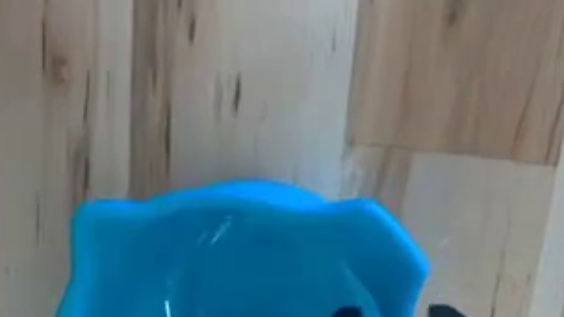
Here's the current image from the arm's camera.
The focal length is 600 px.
Query: Checking: how far is pixel 286,236 from my camera right now? (in inches)
Result: 4.4 inches.
Query: I need the actual distance from pixel 294,30 to pixel 134,297, not the on-screen one. (in inches)
Result: 2.3 inches.
Query: Need depth of pixel 416,193 from the camera. (in inches)
Result: 4.8 inches.
